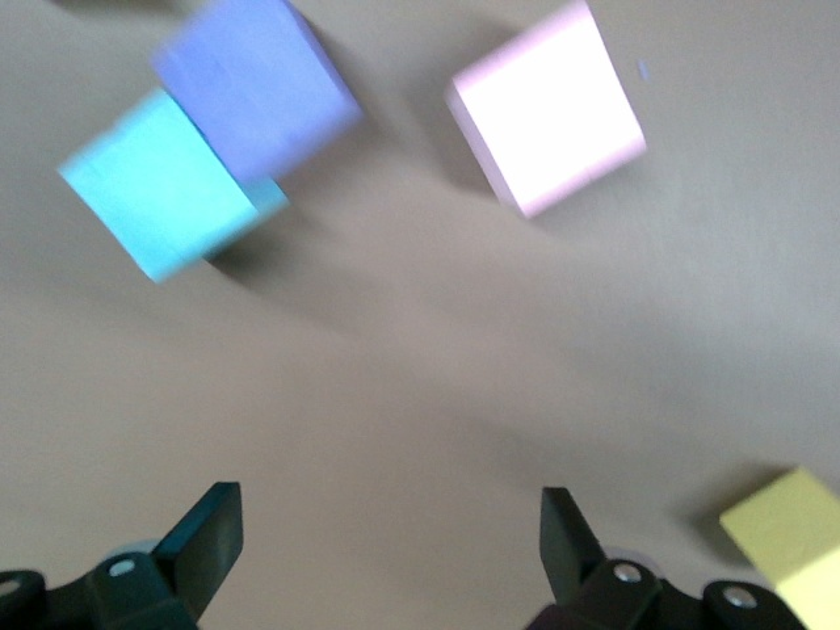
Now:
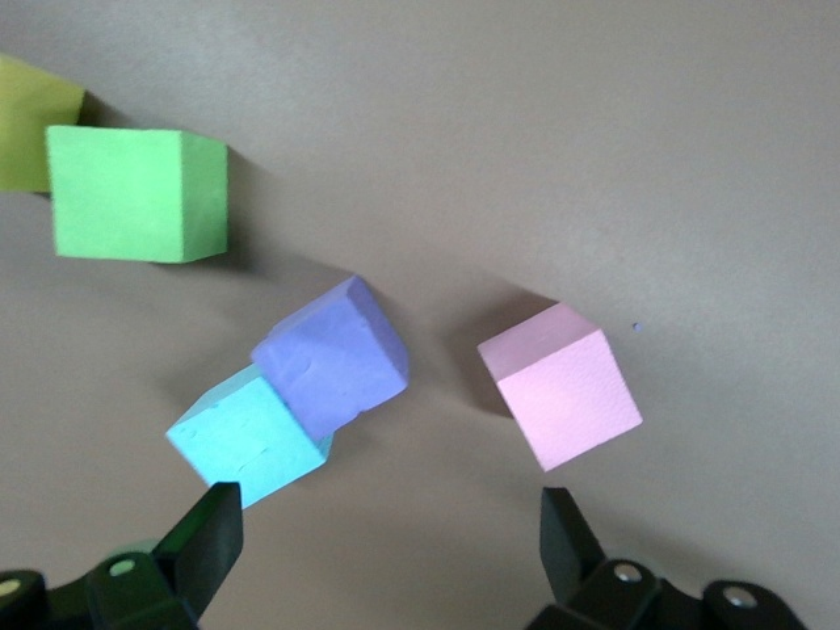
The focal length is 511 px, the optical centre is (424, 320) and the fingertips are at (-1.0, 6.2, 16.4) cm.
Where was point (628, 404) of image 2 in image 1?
[625, 111]
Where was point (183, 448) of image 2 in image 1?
[88, 197]
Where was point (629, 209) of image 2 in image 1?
out of view
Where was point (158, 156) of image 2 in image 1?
out of view
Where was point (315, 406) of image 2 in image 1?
[236, 131]
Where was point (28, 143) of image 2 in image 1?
out of view
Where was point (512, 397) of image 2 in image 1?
[480, 111]
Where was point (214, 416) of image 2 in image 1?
[120, 153]
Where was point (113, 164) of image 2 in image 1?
out of view
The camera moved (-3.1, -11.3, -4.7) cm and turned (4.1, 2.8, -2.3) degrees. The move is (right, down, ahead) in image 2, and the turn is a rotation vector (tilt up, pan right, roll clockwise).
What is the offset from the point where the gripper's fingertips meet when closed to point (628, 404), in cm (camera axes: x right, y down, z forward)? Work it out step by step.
Match in image 1: (625, 111)
Lens distortion: small
Corrected for the turn = (625, 111) rotated by (-4.1, -2.8, 2.3) degrees = (599, 163)
Parallax in y = 163 - 404 = -241 px
Pixels from centre = 163 - 320 = -157 px
Depth = (focal length * move down - pixels from centre * move ahead) / parallax = (511 * (-11.3) - (-157) * (-4.7)) / (-241) = (-5774.3 - 737.9) / (-241) = -6512.2 / (-241) = 27.0 cm
Right of the camera = (x - centre x) * depth / focal length = (628 - 424) * 27.0 / 511 = 10.8 cm
Down from the camera = (y - centre y) * depth / focal length = (404 - 320) * 27.0 / 511 = 4.4 cm
From the fingertips = (right, down, depth) - fingertips = (10.8, 4.4, 27.0) - (-1.0, 6.2, 16.4) = (11.8, -1.8, 10.6) cm
Would the fingertips close on that exact spot? no
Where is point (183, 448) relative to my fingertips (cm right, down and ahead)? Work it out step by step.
Match in image 1: (88, 197)
Lens distortion: small
Corrected for the turn = (88, 197) rotated by (-4.1, -2.8, 2.3) degrees = (61, 218)
Parallax in y = 218 - 448 = -230 px
Pixels from centre = 218 - 320 = -102 px
Depth = (focal length * move down - pixels from centre * move ahead) / parallax = (511 * (-11.3) - (-102) * (-4.7)) / (-230) = (-5774.3 - 479.4) / (-230) = -6253.7 / (-230) = 27.2 cm
Right of the camera: about -13.0 cm
Down from the camera: about 6.9 cm
From the fingertips = (right, down, depth) - fingertips = (-13.0, 6.9, 27.2) - (-1.0, 6.2, 16.4) = (-12.0, 0.7, 10.8) cm
Would the fingertips close on that exact spot? no
